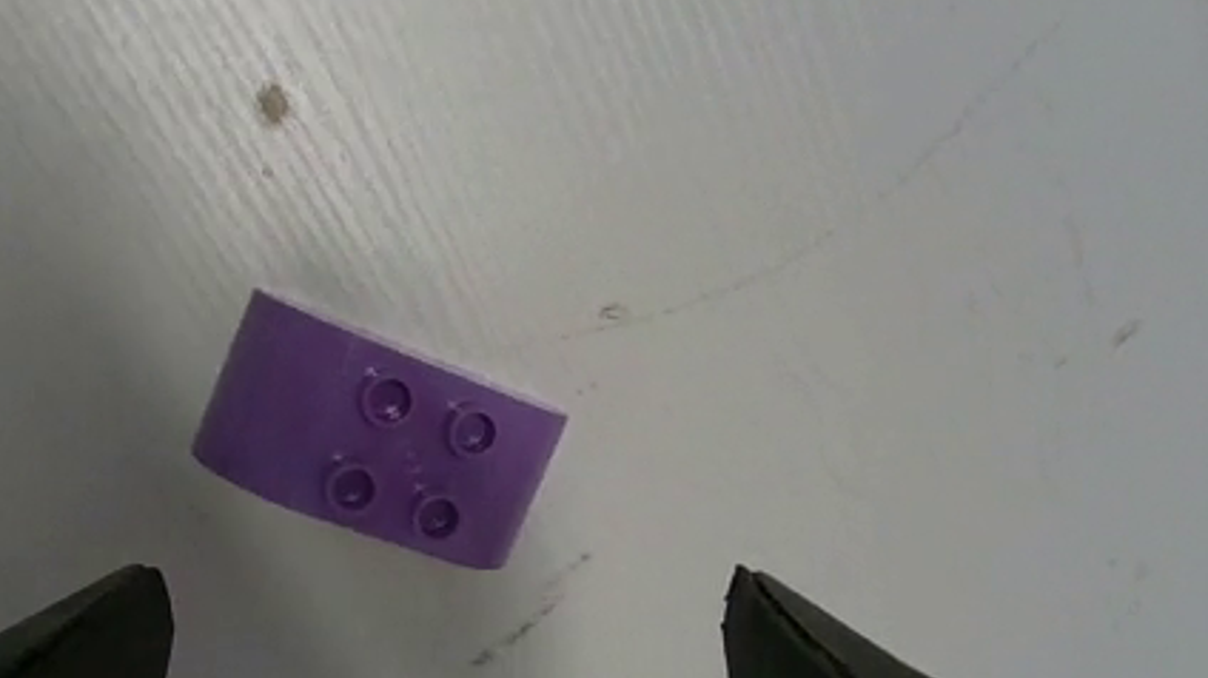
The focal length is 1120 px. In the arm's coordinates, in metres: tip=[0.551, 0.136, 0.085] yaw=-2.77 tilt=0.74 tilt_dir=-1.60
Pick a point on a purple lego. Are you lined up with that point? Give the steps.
Purple lego: at (334, 425)
Where the gripper would land if lowered straight down: (368, 516)
Gap right in the image ≈ -0.005 m
Gap up in the image ≈ 0.016 m
Image right, in the arm's axes = (cos(yaw), sin(yaw)) = (cos(-2.77), sin(-2.77)) = (-0.932, -0.363)
Image up, in the arm's axes = (-sin(yaw), cos(yaw)) = (0.363, -0.932)
Move = gap right * image right + gap up * image up = -0.005 * (-0.932, -0.363) + 0.016 * (0.363, -0.932) = (0.010, -0.013) m
Goal = tip + move = (0.551, 0.136) + (0.010, -0.013) = (0.561, 0.123) m
Distance to move = sqrt(0.010^2 + (-0.013)^2) = 0.016 m
Lined up (within 0.02 m)? 0.016 < 0.02, so yes
